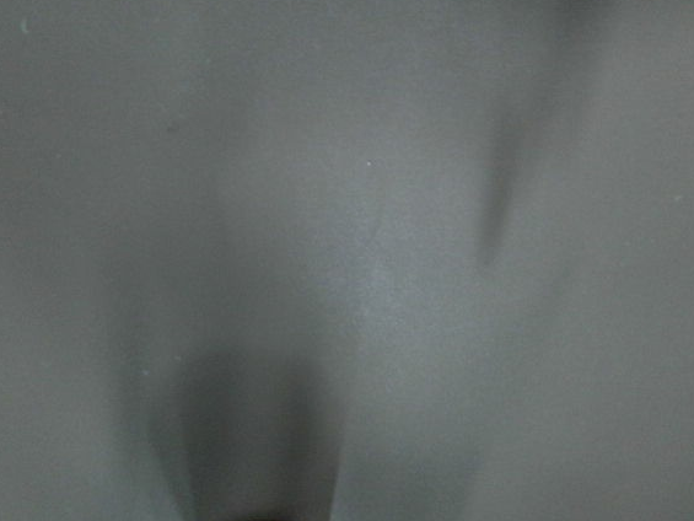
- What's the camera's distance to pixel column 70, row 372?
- 0.226 m
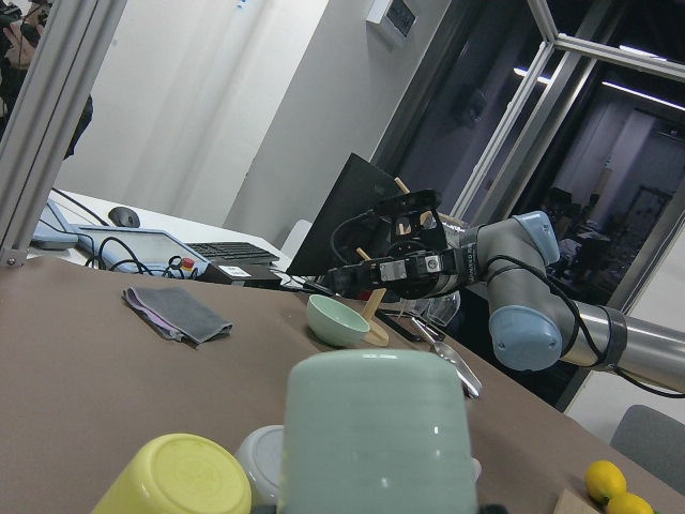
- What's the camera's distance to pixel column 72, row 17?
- 0.547 m
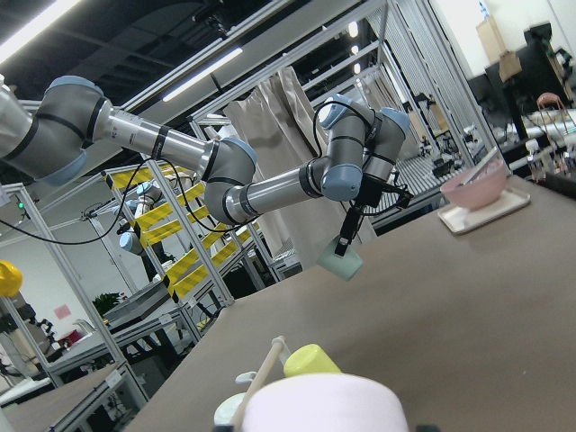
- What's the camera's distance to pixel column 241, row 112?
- 2.213 m
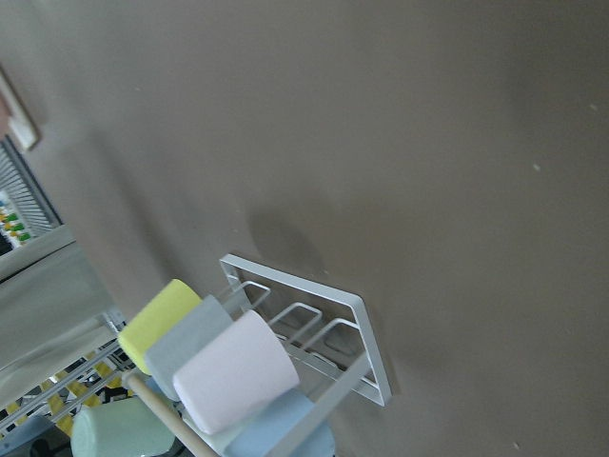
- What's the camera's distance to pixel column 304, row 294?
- 0.463 m
